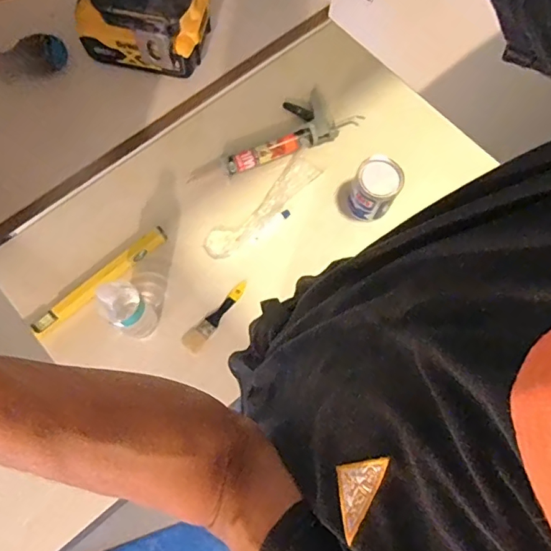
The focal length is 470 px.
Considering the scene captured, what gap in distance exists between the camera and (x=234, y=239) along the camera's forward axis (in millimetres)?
1036

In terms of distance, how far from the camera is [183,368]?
996 millimetres

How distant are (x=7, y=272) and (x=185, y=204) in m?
0.432

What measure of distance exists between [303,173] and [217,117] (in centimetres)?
23.9

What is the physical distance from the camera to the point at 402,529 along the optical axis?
0.664ft

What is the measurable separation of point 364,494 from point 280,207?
34.48 inches

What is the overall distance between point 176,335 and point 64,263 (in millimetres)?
351

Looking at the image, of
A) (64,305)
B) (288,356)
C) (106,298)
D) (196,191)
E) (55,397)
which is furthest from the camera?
(196,191)

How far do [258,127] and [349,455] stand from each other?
38.75 inches

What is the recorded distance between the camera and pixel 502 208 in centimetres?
23.9

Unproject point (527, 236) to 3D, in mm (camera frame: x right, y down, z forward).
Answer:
(114, -18, 214)

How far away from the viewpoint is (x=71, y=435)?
0.200m

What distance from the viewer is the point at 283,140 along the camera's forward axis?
1.105 m

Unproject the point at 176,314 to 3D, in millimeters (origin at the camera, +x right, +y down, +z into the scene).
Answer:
(-217, 86, 1042)

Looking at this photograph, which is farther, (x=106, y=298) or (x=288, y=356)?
(x=106, y=298)

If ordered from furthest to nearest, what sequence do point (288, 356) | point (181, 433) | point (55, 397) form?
point (288, 356)
point (181, 433)
point (55, 397)

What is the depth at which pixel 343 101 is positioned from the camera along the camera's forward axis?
3.874 feet

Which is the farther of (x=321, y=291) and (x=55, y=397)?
(x=321, y=291)

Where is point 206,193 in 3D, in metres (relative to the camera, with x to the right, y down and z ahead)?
(-0.163, -0.195, 1.119)

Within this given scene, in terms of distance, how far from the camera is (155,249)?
104.0cm

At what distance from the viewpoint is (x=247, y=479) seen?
29.7 cm

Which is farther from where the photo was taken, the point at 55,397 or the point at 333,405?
the point at 333,405

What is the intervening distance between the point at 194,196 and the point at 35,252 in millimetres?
394
